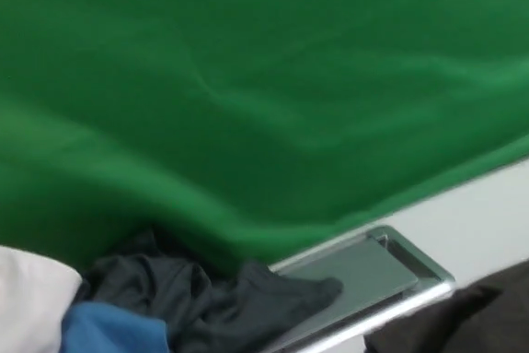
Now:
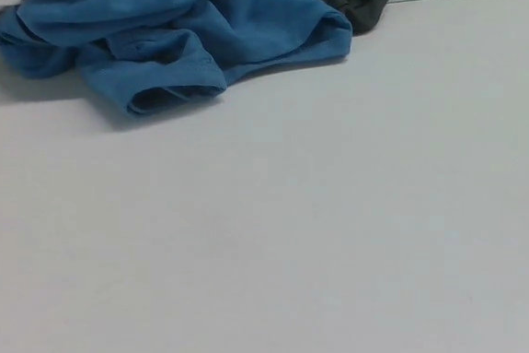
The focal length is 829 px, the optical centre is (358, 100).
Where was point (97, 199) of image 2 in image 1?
out of view
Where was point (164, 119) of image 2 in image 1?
out of view
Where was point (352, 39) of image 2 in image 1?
out of view
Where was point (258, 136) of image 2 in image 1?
out of view
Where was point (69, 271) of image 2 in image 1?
out of view
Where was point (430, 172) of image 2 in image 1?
out of view
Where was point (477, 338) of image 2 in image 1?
out of view
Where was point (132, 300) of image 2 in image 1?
out of view
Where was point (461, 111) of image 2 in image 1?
out of view
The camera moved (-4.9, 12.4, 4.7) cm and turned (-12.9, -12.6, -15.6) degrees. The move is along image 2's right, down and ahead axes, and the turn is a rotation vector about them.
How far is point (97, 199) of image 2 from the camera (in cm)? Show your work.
Match in image 1: out of view, so can't triangulate
Depth ~ 39.6 cm
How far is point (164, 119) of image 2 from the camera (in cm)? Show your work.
Match in image 1: out of view, so can't triangulate
Depth ~ 45.1 cm
